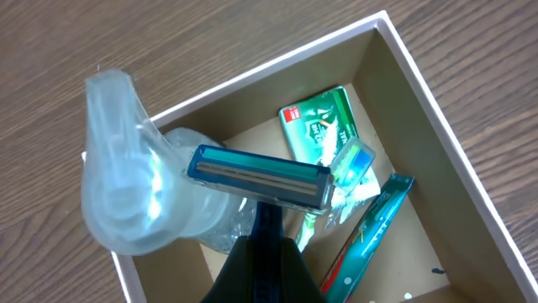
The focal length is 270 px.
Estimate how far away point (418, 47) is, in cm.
23.7
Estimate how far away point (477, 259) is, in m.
0.152
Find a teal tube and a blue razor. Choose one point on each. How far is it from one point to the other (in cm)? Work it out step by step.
Teal tube: pixel (348, 268), depth ≈ 20.0 cm
Blue razor: pixel (287, 183), depth ≈ 7.3 cm
Gap in the image plane ≈ 9.3 cm
Depth gap = 20.0 − 7.3 = 12.7 cm
Total distance = √(gap in the image plane² + depth gap²) = √(9.3² + 12.7²) = 15.7 cm
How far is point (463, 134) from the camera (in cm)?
22.4
